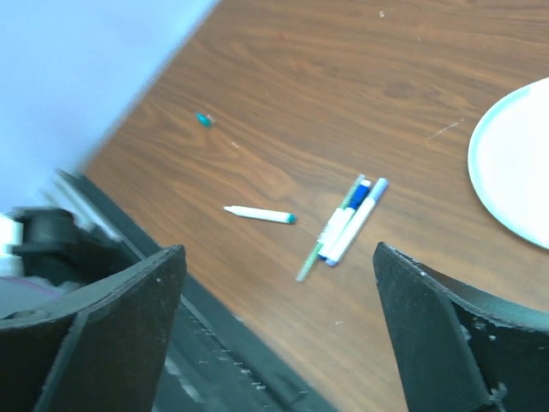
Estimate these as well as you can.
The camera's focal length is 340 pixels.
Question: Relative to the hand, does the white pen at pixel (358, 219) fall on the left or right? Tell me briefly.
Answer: Going by the photo, right.

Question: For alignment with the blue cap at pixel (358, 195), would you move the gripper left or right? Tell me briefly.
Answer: Right, as far as I can tell.

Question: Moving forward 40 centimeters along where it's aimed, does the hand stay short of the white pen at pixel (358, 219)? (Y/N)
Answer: N

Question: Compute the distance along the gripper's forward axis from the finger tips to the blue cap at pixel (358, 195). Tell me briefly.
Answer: Around 19.3 centimeters forward.

